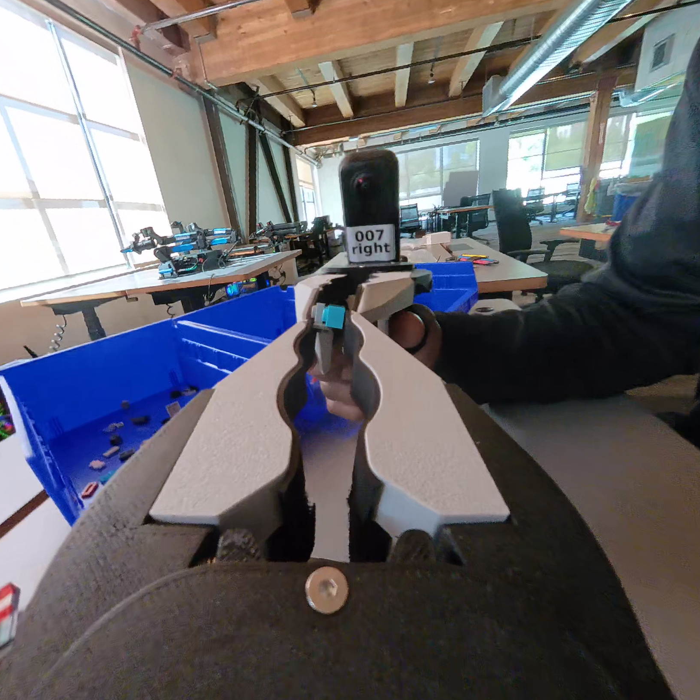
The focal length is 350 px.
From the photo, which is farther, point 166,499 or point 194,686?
point 166,499

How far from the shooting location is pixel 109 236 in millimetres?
3184

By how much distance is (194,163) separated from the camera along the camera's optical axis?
460.3 cm

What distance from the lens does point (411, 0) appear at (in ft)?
12.86

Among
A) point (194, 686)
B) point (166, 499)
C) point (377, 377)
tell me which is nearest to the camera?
point (194, 686)

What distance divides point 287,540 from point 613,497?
9.46 inches

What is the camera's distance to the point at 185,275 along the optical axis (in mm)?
2170

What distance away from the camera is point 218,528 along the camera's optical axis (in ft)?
0.20

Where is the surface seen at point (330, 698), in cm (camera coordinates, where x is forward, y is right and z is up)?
(4.0, -0.3, -4.1)

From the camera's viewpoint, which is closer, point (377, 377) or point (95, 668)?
point (95, 668)

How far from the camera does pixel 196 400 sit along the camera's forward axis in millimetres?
88

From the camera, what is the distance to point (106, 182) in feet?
10.34

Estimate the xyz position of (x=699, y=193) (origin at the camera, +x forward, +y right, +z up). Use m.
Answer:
(0.284, 0.259, 0.116)

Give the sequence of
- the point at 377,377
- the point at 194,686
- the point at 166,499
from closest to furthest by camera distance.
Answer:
the point at 194,686, the point at 166,499, the point at 377,377

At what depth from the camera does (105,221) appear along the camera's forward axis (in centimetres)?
316.0

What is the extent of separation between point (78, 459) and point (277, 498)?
429 millimetres

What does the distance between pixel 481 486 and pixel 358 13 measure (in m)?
5.46

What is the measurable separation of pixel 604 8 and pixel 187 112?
4713 millimetres

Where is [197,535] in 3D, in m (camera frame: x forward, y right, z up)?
(0.059, -0.027, -0.033)

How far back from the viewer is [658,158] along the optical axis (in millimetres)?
5353

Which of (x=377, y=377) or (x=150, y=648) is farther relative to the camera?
(x=377, y=377)

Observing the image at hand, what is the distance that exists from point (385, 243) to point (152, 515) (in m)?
0.26

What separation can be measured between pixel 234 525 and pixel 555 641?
0.05 metres
